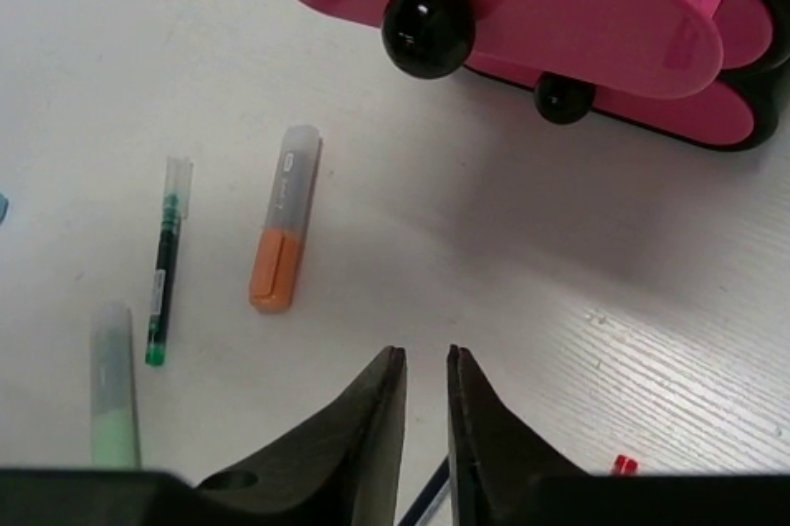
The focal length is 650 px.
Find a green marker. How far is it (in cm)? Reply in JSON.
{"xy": [113, 406], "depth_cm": 36.6}
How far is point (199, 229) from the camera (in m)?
0.413
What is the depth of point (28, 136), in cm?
50.0
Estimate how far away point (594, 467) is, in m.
0.292
